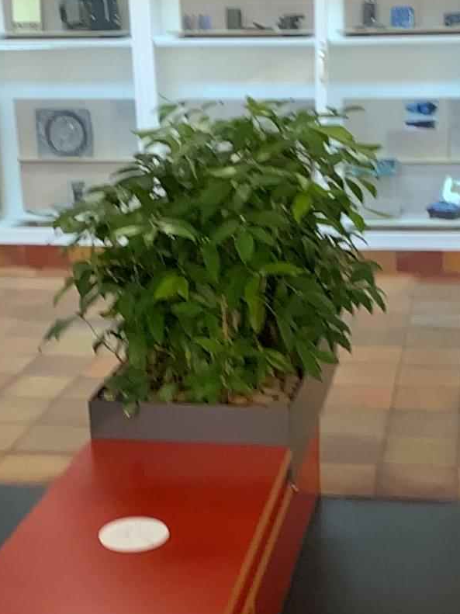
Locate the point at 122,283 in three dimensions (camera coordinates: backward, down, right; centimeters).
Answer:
(-305, -6, -26)

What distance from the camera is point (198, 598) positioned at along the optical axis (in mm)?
2265

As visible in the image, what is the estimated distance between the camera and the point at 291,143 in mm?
3169

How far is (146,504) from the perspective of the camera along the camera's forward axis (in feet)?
8.69

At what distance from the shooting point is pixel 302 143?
3167 millimetres

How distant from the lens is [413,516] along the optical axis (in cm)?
356

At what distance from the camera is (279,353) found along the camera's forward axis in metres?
3.05

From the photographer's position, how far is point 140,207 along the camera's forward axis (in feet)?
9.83

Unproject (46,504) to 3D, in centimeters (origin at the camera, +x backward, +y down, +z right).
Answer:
(-265, 42, -39)

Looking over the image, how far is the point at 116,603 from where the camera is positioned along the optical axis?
2248mm

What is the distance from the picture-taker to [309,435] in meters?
3.23
